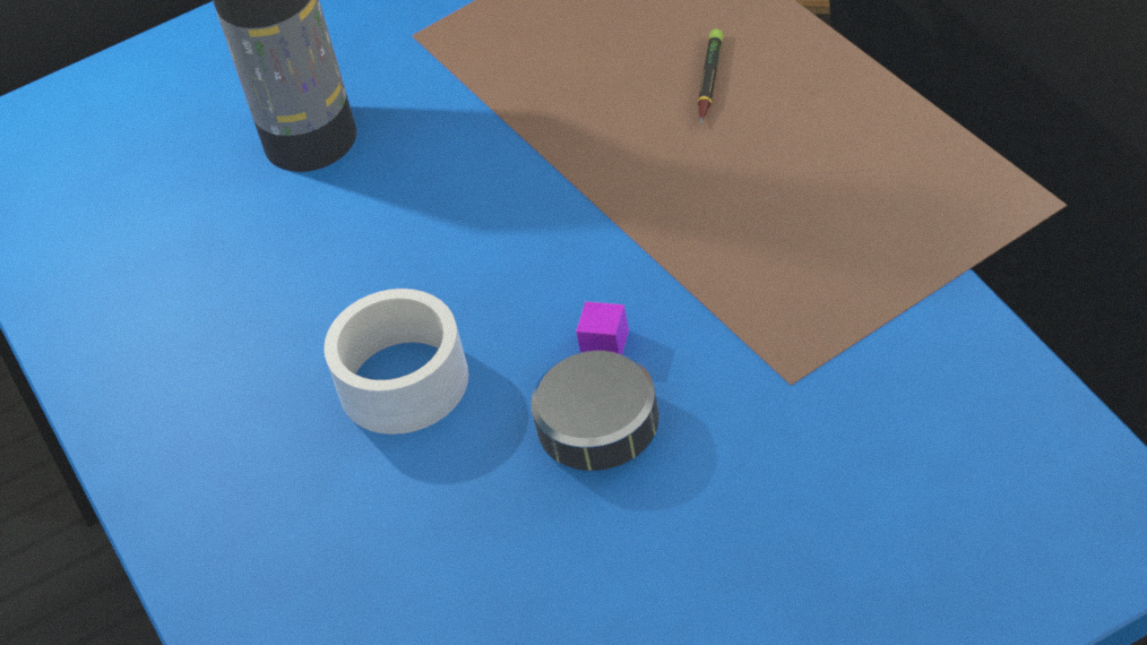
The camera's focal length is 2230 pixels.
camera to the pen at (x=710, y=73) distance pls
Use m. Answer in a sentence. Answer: The camera is 1.75 metres from the pen at (x=710, y=73).
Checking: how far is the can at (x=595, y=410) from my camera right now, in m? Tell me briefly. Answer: Approximately 1.51 metres.
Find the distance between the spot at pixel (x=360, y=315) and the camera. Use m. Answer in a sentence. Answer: I'd estimate 1.58 metres.
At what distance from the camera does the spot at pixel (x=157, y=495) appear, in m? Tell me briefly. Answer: Approximately 1.56 metres.
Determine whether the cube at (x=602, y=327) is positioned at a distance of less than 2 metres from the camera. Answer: yes
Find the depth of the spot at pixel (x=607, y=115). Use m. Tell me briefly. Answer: About 1.75 metres.
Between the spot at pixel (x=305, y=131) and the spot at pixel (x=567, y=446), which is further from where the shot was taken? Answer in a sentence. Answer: The spot at pixel (x=305, y=131) is further.
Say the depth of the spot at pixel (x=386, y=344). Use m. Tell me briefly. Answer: Somewhere near 1.62 metres.
